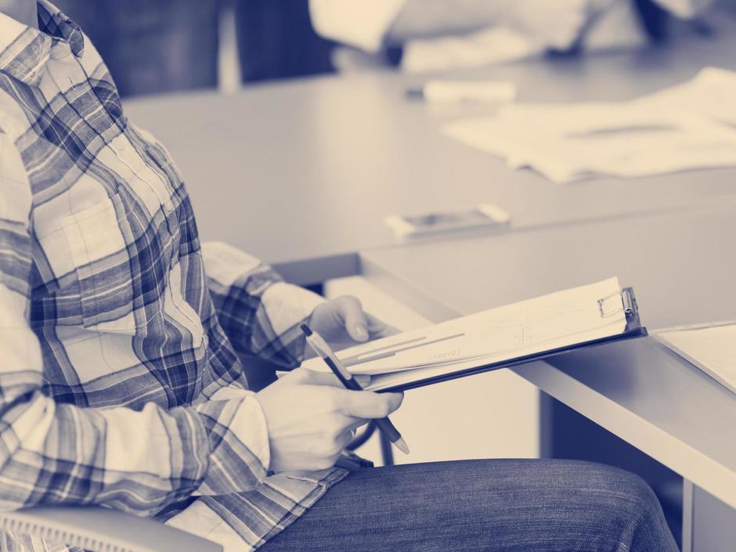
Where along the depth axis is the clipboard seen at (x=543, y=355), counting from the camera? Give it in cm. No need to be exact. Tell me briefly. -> In this image, the depth of the clipboard seen at (x=543, y=355) is roughly 157 cm.
